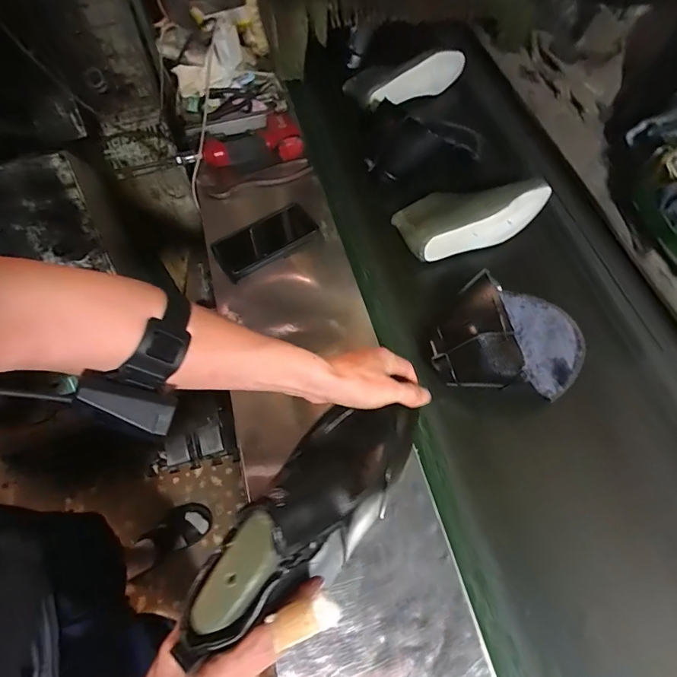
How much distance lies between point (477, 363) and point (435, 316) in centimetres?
11.1

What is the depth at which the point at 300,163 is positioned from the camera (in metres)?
0.810

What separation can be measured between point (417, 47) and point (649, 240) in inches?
27.95

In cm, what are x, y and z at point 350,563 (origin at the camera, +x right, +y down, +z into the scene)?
(1.4, 26.5, 50.2)

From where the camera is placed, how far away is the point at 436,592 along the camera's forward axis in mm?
485

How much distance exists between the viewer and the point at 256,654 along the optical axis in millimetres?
345

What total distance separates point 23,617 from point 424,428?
0.486m

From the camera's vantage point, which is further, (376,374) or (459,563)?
(459,563)

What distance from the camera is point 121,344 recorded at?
0.955ft

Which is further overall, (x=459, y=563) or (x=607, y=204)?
(x=607, y=204)

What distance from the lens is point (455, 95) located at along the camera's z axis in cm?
102.1

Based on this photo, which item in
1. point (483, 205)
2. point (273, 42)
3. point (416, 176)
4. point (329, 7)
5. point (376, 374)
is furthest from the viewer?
point (273, 42)

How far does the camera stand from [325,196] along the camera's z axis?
32.78 inches

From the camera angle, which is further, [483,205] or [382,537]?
[483,205]

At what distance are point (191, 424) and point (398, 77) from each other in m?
1.135

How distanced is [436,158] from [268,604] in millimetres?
715

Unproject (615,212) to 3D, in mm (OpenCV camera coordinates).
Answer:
(507, -231, 780)

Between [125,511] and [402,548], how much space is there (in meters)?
1.092

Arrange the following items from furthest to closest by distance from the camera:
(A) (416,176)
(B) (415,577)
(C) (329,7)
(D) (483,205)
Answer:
(C) (329,7), (A) (416,176), (D) (483,205), (B) (415,577)

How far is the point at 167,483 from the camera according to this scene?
1.316 metres

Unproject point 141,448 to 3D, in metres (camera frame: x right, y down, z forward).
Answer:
(-0.637, 0.356, 1.378)

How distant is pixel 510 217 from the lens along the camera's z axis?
2.313ft

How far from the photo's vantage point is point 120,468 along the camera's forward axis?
1358 mm
